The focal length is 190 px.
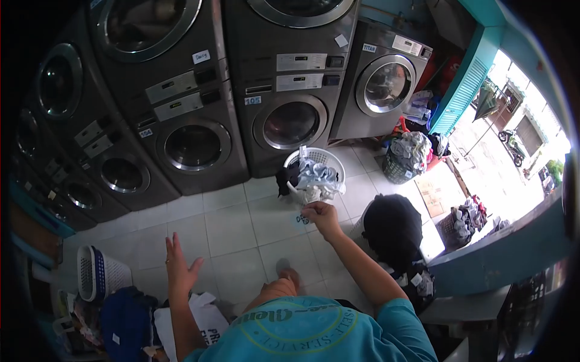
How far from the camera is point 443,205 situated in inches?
68.80

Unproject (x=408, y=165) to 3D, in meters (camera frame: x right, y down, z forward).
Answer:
(1.119, -0.294, 1.537)

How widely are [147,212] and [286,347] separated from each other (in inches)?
84.22

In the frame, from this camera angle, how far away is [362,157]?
193.2cm

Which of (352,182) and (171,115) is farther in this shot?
(352,182)

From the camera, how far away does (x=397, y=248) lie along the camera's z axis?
95.3cm

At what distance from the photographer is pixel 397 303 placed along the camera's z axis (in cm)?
29.8

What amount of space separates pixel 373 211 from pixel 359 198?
638 mm

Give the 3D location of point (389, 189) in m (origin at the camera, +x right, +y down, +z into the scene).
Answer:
(1.037, -0.061, 1.801)

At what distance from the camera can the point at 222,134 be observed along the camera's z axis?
1.14 meters

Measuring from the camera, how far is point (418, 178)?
6.570 ft

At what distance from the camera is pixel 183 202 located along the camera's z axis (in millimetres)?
1617

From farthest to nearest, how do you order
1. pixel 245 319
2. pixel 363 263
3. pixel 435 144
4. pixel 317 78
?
pixel 435 144
pixel 317 78
pixel 363 263
pixel 245 319

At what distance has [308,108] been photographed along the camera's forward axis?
1.42 m

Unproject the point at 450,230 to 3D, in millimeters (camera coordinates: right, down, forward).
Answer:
(1497, 334, 1272)

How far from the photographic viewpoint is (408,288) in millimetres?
869

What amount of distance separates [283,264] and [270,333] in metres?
1.21

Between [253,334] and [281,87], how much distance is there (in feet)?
3.59

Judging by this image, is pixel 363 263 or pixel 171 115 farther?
pixel 171 115

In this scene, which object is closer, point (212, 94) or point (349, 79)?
point (212, 94)

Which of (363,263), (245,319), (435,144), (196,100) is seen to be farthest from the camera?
(435,144)

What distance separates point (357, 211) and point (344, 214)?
14.0 centimetres

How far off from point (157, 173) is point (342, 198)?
1.64m
